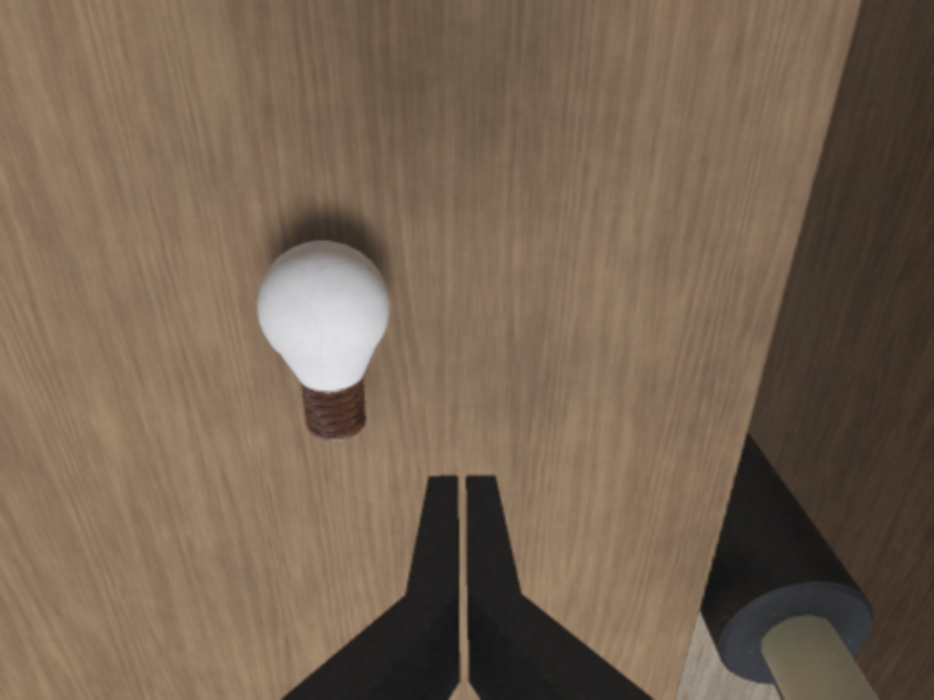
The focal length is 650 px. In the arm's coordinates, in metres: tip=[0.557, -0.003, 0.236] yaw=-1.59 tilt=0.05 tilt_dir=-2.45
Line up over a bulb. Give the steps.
Bulb: at (325, 329)
Spot straight below the gripper: (443, 204)
Error right in the image ≈ -0.043 m
Error up in the image ≈ -0.030 m
Image right, in the arm's axes = (cos(yaw), sin(yaw)) = (cos(-1.59), sin(-1.59)) = (-0.019, -1.000)
Image up, in the arm's axes = (-sin(yaw), cos(yaw)) = (1.000, -0.019)
Move = error right * image right + error up * image up = -0.043 * (-0.019, -1.000) + (-0.030) * (1.000, -0.019) = (-0.029, 0.044) m
Target = tip + move = (0.557, -0.003) + (-0.029, 0.044) = (0.528, 0.041) m
Length of the move = sqrt((-0.029)^2 + 0.044^2) = 0.053 m
Lined up already (within 0.02 m)? 0.053 >= 0.02, so no
